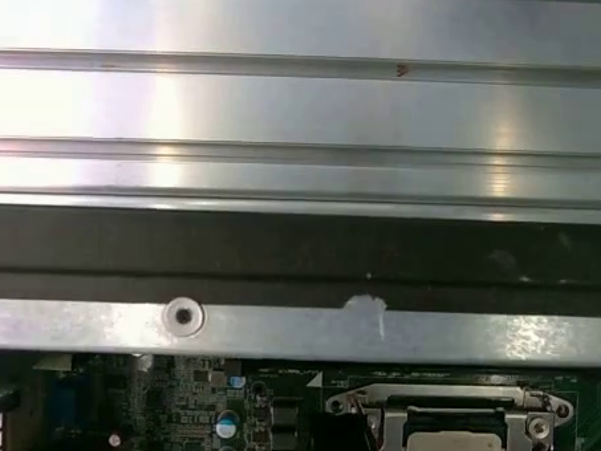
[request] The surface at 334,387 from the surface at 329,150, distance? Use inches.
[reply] 4.2 in
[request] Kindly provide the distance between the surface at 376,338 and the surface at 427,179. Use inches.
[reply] 7.4 in
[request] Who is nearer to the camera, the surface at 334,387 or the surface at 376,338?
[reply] the surface at 376,338
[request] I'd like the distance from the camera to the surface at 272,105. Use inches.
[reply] 9.6 in
